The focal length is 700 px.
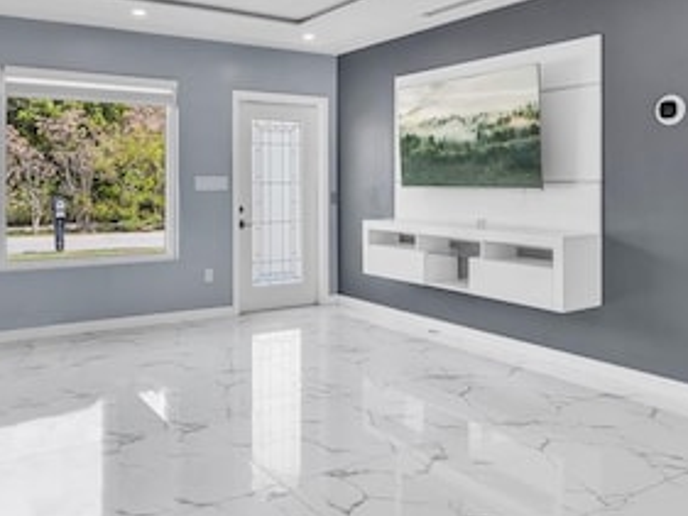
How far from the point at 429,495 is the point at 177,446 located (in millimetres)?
1228

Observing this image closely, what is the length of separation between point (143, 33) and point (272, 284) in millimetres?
2570

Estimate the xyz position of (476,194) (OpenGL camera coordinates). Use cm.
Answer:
(100, 50, -536)

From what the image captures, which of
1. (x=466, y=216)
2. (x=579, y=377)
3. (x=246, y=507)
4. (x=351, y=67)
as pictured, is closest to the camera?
(x=246, y=507)

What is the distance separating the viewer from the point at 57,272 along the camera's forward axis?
5.55m

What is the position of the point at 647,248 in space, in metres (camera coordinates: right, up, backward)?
(1.79, 0.08, -4.21)

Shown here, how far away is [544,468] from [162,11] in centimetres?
407

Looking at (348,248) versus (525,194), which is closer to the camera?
(525,194)

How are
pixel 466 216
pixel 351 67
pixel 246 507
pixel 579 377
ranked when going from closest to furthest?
pixel 246 507
pixel 579 377
pixel 466 216
pixel 351 67

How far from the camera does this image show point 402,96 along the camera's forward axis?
5.84 metres

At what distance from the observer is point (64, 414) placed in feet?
12.6

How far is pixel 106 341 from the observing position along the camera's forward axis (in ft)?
18.0

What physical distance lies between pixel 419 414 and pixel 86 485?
1.72 metres

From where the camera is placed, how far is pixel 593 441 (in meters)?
3.51

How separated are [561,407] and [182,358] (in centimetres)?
254

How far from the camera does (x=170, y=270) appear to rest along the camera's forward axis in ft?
20.0

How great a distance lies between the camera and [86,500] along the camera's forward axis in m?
2.86

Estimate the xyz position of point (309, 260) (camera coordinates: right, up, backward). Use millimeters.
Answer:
(-345, 2, -6962)

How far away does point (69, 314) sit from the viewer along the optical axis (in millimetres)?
5639

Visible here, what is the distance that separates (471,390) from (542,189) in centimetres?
146

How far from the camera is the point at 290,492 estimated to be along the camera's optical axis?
9.64ft

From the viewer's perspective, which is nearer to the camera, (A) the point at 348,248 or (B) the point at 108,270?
(B) the point at 108,270
